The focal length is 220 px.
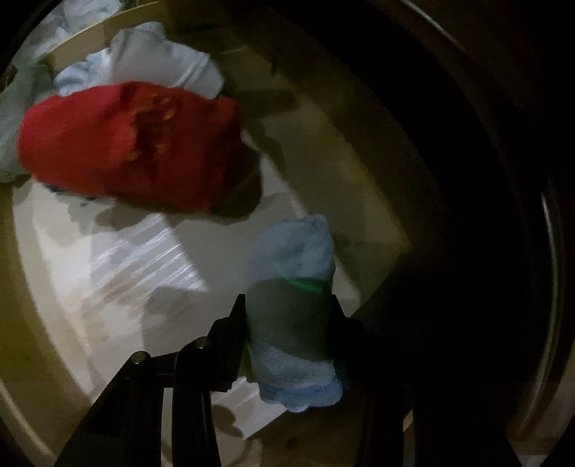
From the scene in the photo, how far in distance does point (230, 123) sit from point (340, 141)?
0.350 feet

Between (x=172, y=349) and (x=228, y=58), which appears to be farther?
(x=228, y=58)

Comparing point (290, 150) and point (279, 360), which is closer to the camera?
point (279, 360)

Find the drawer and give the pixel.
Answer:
[32,323]

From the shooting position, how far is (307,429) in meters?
0.117

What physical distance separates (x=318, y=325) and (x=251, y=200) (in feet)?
0.287

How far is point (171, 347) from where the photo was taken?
0.106 metres

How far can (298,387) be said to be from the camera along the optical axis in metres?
0.090

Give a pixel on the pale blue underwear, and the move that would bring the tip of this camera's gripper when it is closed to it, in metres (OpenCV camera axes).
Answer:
[291,287], offset (0.001, -0.018, -0.034)

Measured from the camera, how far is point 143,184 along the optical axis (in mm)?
83

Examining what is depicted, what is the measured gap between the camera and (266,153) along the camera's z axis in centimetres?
14.9

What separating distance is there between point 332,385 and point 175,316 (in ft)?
0.303

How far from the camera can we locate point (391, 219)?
17.8 cm

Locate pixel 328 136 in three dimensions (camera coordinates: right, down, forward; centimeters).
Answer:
(3.5, -9.1, 17.1)

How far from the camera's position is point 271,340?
9.3 centimetres

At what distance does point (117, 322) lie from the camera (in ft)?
0.315

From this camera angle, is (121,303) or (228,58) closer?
(121,303)

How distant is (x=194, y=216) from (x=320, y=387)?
11.6 centimetres

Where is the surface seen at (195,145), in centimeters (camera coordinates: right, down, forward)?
(-4.0, -4.4, 8.5)
